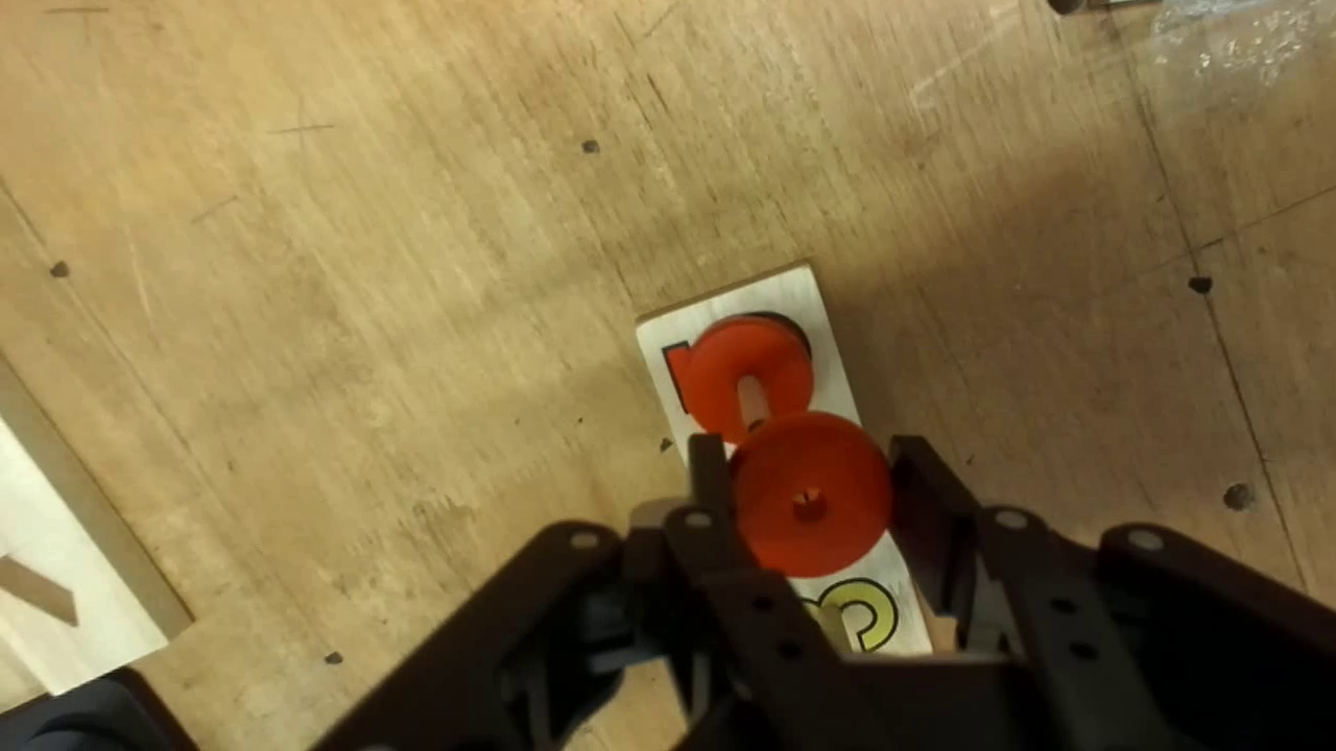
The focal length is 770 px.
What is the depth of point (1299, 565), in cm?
24.2
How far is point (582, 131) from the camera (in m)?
0.218
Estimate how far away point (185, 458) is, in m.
0.252
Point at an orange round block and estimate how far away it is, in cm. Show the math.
Location: (809, 462)
Endpoints: (803, 413), (823, 575)
Span in the image = sqrt((823 - 803)^2 + (575 - 413)^2) = 163 px
Physical span: about 3.6 cm
Depth = focal length * physical span / span in the image = 770 * 3.6 / 163 = 17.0 cm
